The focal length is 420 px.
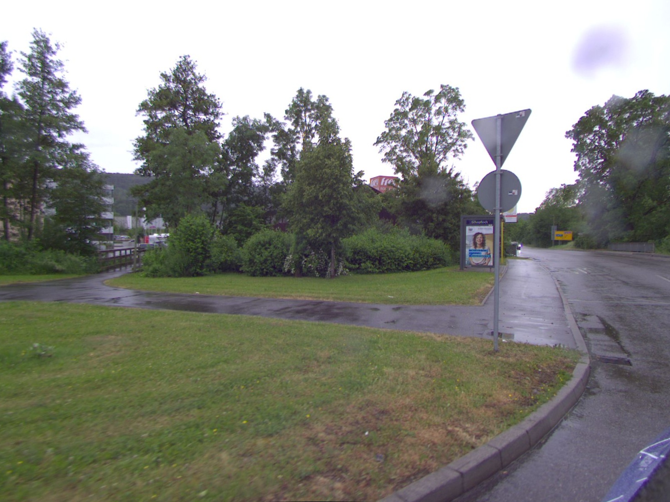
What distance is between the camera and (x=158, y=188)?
82.0ft

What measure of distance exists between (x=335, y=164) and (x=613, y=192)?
5031 cm

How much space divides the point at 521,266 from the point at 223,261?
16.1 m

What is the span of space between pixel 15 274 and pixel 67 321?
15.3 m

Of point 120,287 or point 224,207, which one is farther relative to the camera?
point 224,207

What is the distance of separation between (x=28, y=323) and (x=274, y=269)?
1201 centimetres

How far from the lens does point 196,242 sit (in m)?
20.1

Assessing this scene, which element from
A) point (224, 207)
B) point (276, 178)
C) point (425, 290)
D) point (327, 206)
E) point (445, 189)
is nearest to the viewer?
point (425, 290)

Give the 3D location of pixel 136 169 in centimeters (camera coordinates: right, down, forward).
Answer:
(-1554, -616, 3188)

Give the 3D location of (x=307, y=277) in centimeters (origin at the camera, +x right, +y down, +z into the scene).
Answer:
(-119, 113, 1811)

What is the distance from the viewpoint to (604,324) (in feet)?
28.6

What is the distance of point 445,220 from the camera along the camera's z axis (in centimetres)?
2719

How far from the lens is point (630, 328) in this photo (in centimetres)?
838

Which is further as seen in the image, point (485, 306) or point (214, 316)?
point (485, 306)

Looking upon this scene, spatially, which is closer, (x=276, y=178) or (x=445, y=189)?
(x=445, y=189)

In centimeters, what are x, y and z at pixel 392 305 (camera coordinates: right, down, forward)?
(146, 134, 1072)

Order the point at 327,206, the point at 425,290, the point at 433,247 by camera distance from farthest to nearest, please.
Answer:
the point at 433,247 → the point at 327,206 → the point at 425,290

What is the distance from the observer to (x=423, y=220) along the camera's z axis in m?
27.7

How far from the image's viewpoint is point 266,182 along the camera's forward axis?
34.6 m

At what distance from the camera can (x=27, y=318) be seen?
833 cm

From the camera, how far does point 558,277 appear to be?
18.0 metres

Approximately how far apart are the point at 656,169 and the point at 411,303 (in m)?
57.1

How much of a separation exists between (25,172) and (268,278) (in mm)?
15481
